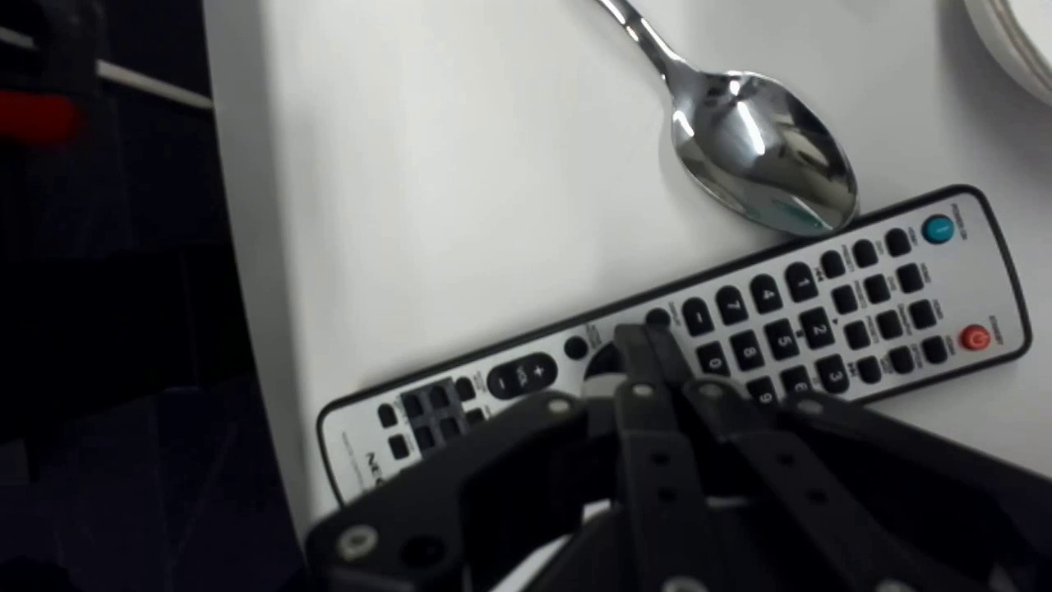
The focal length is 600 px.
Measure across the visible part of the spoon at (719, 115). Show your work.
Physical size: about 8.8 cm
Opposite edges: (626, 32), (843, 226)
Apparent size = sqrt((843 - 626)^2 + (226 - 32)^2) = 291 px
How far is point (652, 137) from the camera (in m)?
0.191
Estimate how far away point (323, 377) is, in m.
0.214
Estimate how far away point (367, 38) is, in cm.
20.2
